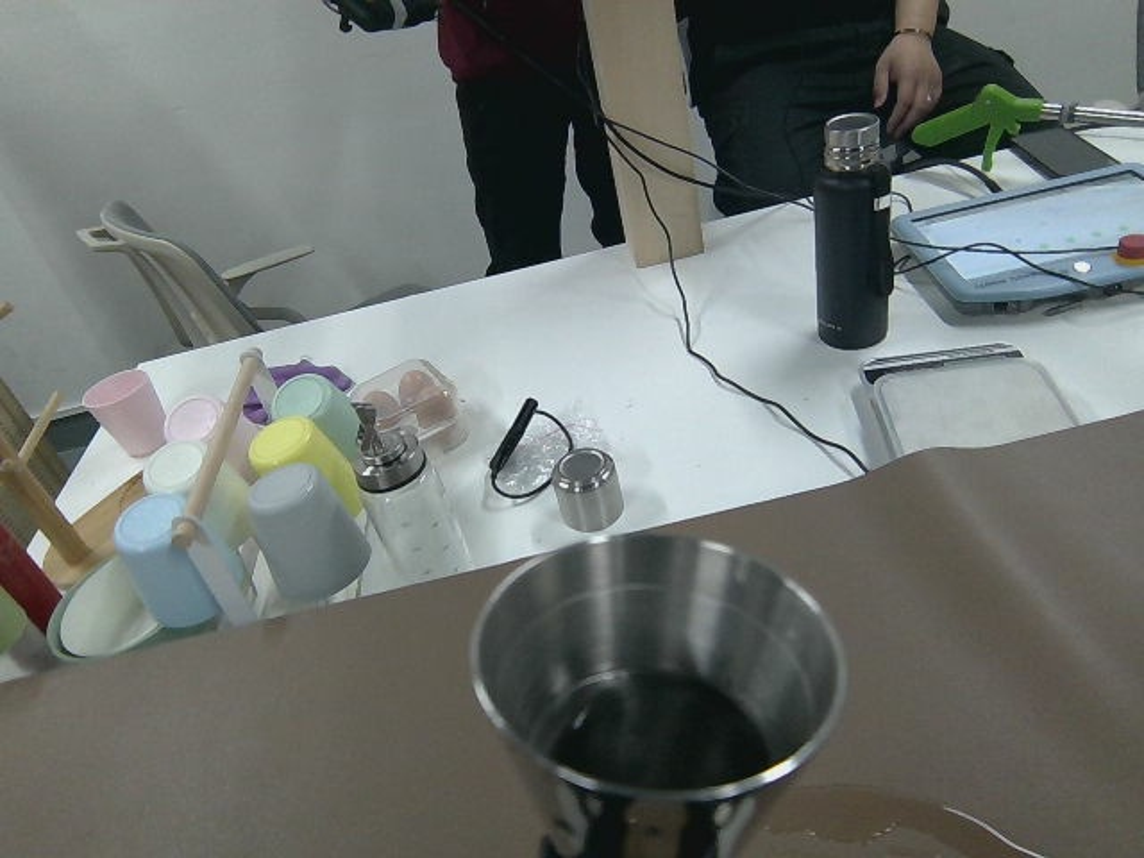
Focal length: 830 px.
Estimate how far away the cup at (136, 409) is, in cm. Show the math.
Physical size ≈ 6.6 cm
Edge pixels: (106, 429), (156, 396)
Size in the image = √((156 − 106)² + (429 − 396)²) = 60 px
Distance = focal length × physical size / size in the image = 830 × 6.6 / 60 = 91.3 cm
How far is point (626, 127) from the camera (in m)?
1.001
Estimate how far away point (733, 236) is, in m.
1.132
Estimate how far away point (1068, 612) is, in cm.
44.9
